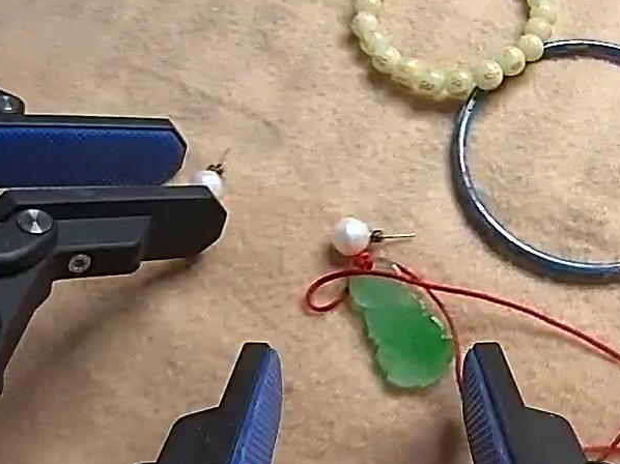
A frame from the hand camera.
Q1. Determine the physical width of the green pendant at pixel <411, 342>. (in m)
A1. 0.015 m.

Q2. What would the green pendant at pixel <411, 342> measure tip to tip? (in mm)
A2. 27 mm.

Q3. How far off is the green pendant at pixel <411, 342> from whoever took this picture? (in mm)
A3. 140 mm.

